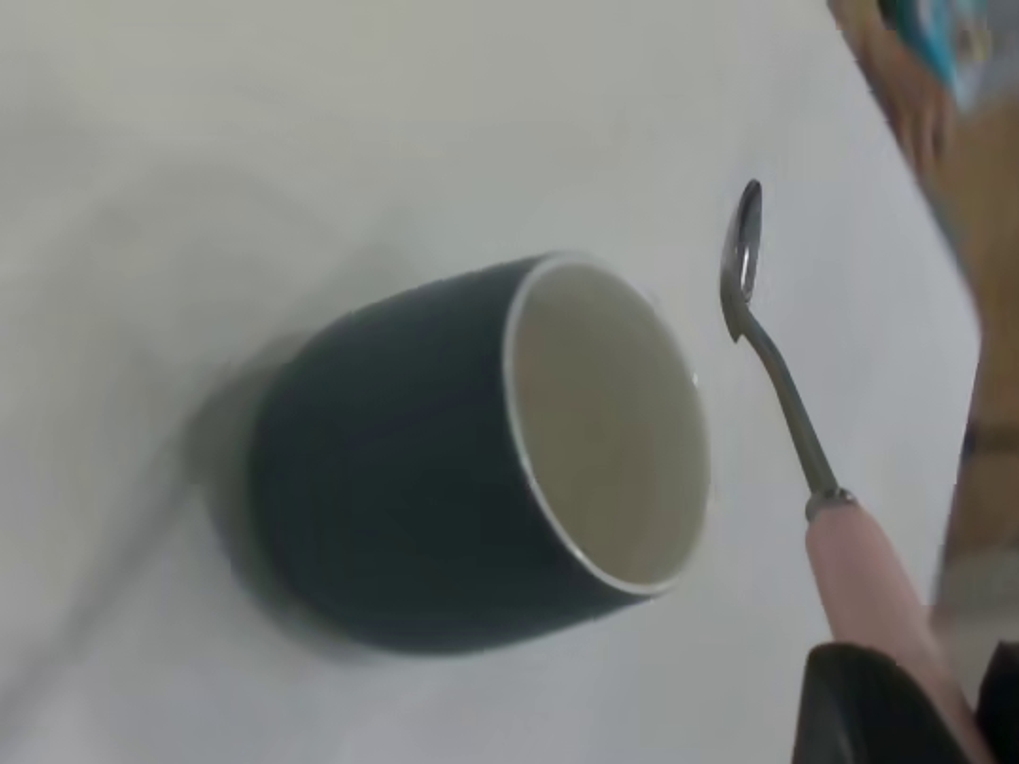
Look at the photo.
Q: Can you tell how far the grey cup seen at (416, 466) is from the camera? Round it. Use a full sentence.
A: Looking through the camera, the grey cup seen at (416, 466) is about 25 cm away.
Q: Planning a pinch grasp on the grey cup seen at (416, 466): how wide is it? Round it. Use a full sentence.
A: The physical width of the grey cup seen at (416, 466) comes out to 12 cm.
